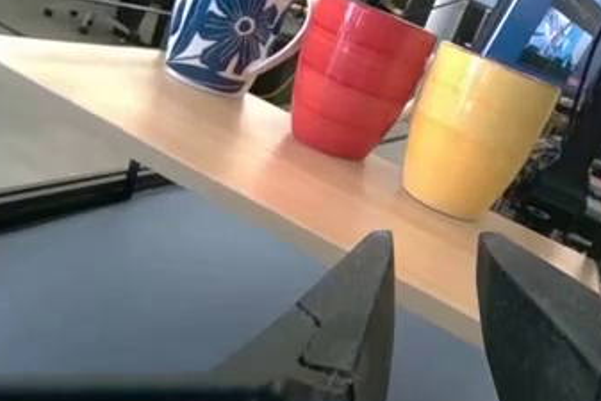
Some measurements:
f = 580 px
Q: For alignment with the blue-flowered mug at column 223, row 13, how should the TCP move sideways and vertically in the tool frame? A rough figure will do. Write numbers in words.
A: Thirteen centimetres to the left, one centimetre up
Q: Is the orange mug at column 478, row 127 still farther away than 40 centimetres along the line the tool tip is pointing?
A: No
Q: Within 2.4 centimetres, is the end effector aimed at the red mug at column 364, row 73?
A: No
Q: Is the robot's tool lined up with the orange mug at column 478, row 127, allowing 4 centimetres of error?
A: No
